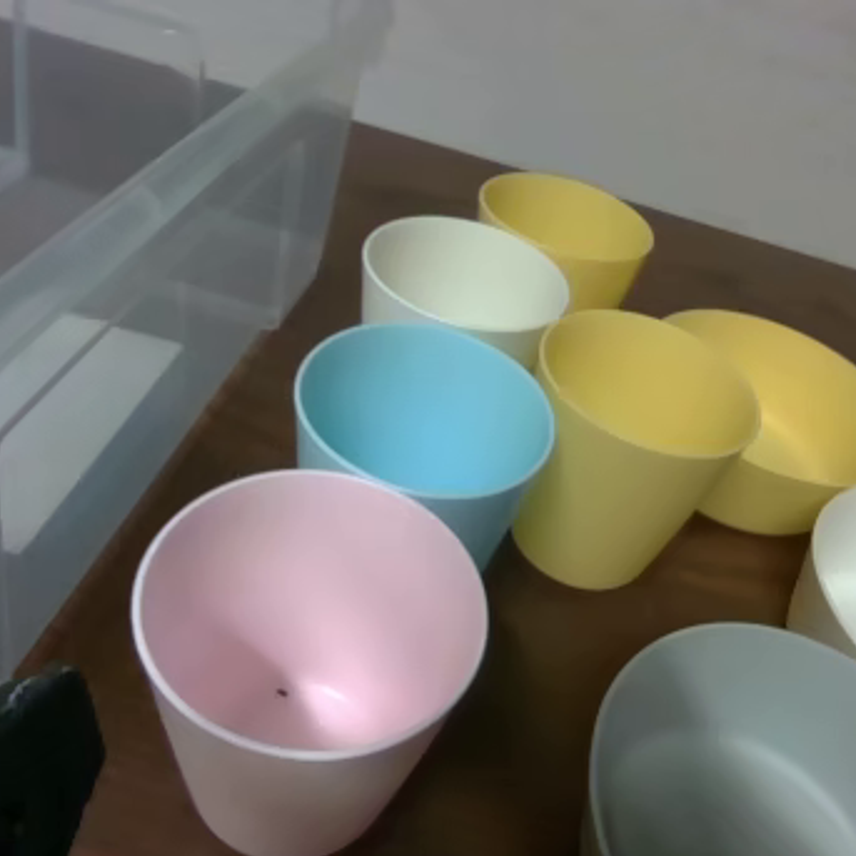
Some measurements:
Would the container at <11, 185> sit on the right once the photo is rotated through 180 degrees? yes
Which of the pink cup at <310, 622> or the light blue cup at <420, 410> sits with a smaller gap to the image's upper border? the light blue cup
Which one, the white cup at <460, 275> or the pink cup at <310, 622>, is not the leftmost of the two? the white cup
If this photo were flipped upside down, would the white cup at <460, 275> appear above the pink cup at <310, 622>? no
